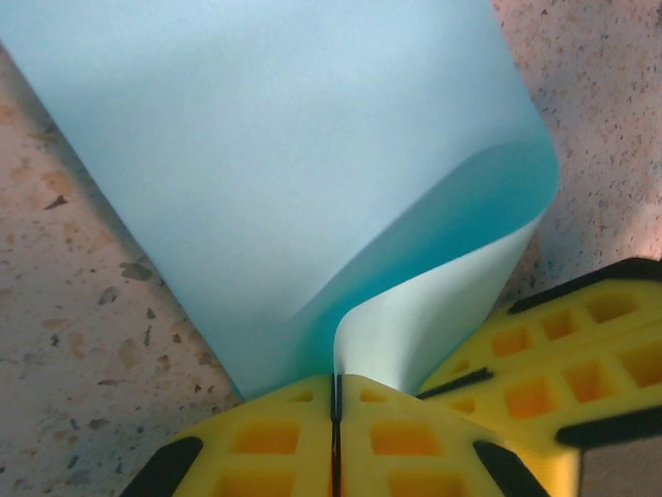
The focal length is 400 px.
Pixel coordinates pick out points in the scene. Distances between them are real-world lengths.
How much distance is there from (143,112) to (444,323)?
0.274 feet

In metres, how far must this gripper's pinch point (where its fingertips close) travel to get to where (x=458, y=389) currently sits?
0.03

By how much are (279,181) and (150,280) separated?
3.0 cm

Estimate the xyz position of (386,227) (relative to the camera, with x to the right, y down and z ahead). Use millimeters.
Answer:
(13, -5, 94)

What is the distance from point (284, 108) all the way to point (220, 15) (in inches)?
0.75

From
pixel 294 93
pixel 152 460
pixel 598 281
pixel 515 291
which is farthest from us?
pixel 515 291

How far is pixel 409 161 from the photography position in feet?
0.31

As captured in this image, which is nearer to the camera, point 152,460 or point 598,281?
point 152,460

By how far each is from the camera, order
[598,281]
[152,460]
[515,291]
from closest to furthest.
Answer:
[152,460], [598,281], [515,291]

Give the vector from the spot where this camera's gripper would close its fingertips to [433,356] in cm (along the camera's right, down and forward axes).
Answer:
(2.6, -0.5, 1.4)

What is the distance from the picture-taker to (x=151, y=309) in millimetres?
72

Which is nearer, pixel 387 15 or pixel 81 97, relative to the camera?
pixel 81 97

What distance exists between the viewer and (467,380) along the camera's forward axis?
98mm

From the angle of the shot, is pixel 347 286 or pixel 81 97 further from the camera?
pixel 347 286

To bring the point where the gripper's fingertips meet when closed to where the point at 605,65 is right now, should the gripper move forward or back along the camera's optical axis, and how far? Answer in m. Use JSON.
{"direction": "forward", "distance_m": 0.037}

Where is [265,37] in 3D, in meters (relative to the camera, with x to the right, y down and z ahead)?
(-0.012, -0.039, 0.074)

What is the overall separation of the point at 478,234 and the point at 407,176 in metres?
0.03

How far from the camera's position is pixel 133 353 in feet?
0.23

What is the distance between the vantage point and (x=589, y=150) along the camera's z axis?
133 millimetres

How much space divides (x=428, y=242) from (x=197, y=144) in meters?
0.06

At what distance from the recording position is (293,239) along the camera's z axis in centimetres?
8.3

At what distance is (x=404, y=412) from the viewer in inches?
2.79

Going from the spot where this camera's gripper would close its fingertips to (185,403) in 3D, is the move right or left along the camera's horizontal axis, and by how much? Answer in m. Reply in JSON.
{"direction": "left", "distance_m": 0.030}

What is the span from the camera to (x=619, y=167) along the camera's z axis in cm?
14.4

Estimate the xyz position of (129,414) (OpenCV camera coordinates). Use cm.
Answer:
(-3.7, 3.0, 7.3)

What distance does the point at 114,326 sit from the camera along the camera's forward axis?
70mm

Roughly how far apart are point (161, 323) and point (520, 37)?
0.11 m
